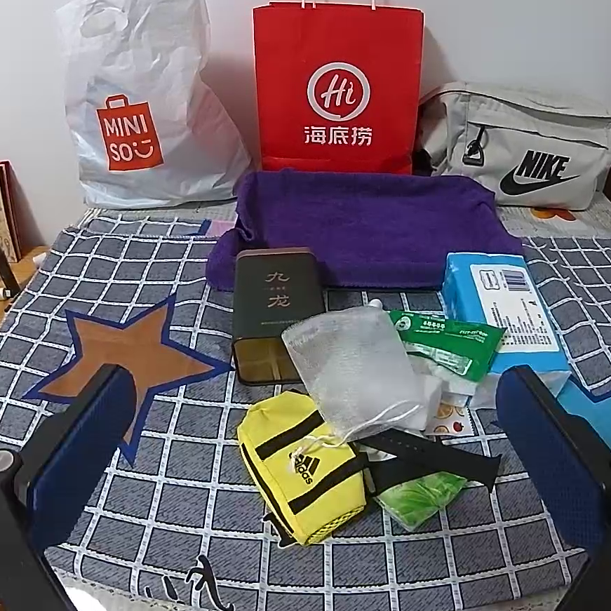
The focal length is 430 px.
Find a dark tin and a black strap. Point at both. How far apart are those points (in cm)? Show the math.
Dark tin: at (276, 313), depth ~ 34.9 cm
Black strap: at (430, 453), depth ~ 27.9 cm
Difference in the image plane ~ 15.0 cm
Depth difference = 34.9 - 27.9 = 7.0 cm
Straight-line distance = sqrt(difference in the image plane**2 + depth difference**2) = sqrt(15.0**2 + 7.0**2) = 16.6 cm
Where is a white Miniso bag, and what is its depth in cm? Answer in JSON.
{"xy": [142, 95], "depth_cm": 46.9}
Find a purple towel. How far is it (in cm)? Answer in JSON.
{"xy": [360, 222], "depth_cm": 57.2}
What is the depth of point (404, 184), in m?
0.615
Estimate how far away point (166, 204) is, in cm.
58.4
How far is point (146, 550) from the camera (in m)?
0.226
